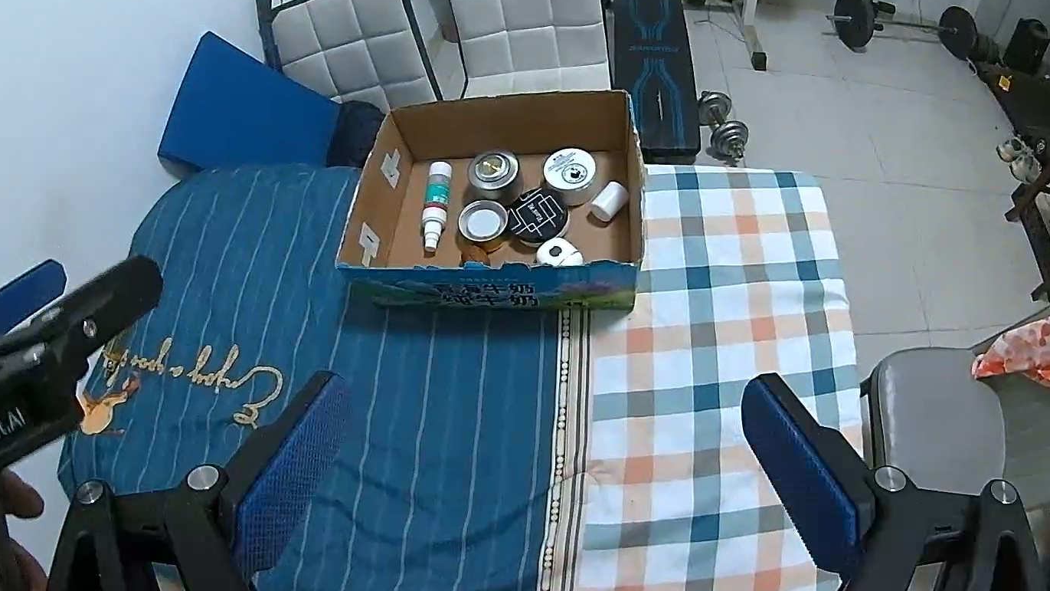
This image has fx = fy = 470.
Can you confirm whether the black round tin at (541,215) is wider than 49 millimeters? (yes/no) Answer: Yes
Which side of the white spray bottle is the checked cloth at (731,301) on in the image, left or right? Answer: right
Keeping the black round tin at (541,215) where it is, which way must the checked cloth at (731,301) be moved to reach it, right or left? Answer: left
